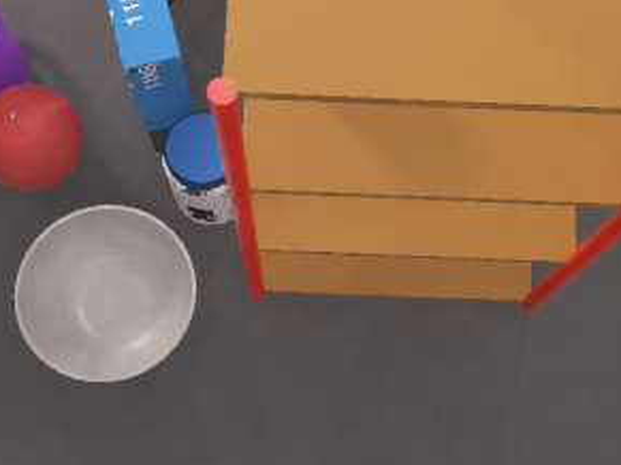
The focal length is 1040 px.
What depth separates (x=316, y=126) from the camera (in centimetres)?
57.6

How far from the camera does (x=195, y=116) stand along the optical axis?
0.763 metres

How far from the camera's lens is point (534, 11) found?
44.5cm

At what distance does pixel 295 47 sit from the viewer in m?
0.439

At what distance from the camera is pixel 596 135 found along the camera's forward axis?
57.7 centimetres

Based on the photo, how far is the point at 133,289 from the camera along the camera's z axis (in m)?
0.834

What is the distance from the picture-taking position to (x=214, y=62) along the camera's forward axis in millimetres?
889

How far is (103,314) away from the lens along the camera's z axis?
0.828m

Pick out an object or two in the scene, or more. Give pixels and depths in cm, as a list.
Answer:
- bowl [105, 293]: 83.3 cm
- box [146, 35]: 68.9 cm
